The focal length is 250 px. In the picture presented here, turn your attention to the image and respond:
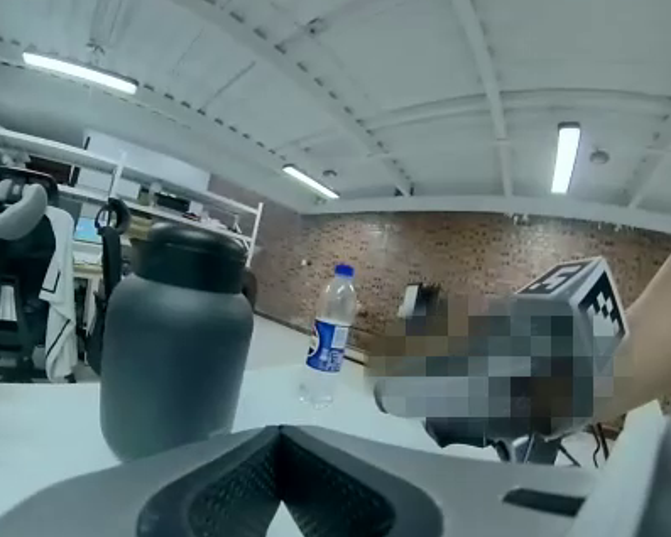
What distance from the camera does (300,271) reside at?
216.17 inches

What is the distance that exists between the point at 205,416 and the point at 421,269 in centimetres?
437.3

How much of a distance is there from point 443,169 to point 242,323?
13.574ft

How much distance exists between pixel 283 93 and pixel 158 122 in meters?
1.957

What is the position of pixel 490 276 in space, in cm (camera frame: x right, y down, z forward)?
(228.3, 7.6, 363.8)

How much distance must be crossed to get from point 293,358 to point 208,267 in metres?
3.242

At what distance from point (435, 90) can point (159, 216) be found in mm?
3306

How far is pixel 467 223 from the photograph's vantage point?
3.954 m

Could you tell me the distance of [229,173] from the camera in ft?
13.226

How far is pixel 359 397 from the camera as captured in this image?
478 mm

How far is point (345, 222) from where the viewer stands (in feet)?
17.251

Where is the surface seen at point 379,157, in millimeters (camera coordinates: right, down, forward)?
(631, -1502, 3451)

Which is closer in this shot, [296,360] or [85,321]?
[85,321]

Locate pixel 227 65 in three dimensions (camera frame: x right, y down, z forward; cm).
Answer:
(-96.6, -212.3, 209.2)

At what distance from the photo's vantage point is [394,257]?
4567 mm

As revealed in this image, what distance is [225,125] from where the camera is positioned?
3244 mm

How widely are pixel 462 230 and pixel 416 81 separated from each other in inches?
95.47

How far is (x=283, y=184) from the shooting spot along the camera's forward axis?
16.364 feet

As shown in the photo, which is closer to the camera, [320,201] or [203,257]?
[203,257]

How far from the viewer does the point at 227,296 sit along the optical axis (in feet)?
0.642

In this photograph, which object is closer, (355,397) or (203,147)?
(355,397)

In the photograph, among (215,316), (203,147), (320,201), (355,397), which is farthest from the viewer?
(320,201)

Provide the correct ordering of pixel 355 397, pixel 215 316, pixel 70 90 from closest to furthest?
1. pixel 215 316
2. pixel 355 397
3. pixel 70 90
